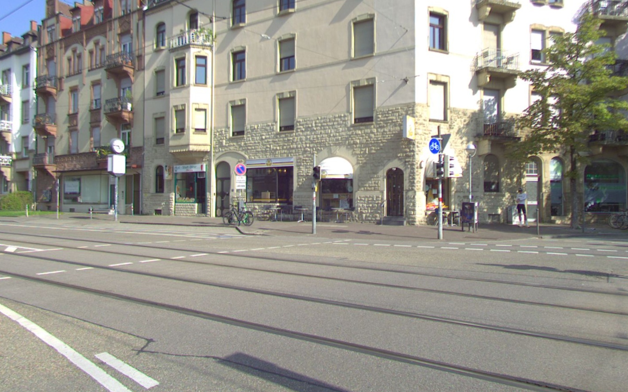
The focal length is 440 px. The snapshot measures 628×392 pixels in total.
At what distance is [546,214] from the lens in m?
25.1

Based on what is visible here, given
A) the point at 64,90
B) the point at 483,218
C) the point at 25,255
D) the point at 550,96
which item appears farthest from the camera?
the point at 64,90

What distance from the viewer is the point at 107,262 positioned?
9.93 m

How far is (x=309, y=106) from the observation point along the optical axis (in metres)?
24.9

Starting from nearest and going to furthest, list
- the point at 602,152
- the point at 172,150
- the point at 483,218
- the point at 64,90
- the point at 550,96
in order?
1. the point at 550,96
2. the point at 483,218
3. the point at 602,152
4. the point at 172,150
5. the point at 64,90

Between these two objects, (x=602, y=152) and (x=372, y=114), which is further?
(x=602, y=152)

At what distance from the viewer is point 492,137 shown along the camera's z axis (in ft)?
74.8

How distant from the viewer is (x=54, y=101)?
3986cm

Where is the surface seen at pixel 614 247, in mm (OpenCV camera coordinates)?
(9218, 1534, 14021)

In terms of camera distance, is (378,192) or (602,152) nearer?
(378,192)

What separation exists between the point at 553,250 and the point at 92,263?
12.3m

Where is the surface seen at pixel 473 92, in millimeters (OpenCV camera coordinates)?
(8373, -5286, 23498)

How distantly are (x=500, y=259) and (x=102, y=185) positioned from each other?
33567mm

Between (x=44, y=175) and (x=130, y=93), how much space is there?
12422 millimetres

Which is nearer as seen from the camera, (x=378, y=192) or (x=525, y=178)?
(x=378, y=192)

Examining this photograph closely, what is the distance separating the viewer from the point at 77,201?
44958 millimetres

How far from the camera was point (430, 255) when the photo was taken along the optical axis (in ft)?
38.1

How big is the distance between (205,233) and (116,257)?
33.9 feet

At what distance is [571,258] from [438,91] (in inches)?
531

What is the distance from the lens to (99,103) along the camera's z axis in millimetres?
35961

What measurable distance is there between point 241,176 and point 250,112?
19.7ft

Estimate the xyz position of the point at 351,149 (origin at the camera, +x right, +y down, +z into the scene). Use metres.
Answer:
(1.97, -2.42, 23.47)

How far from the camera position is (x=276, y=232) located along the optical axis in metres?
20.2
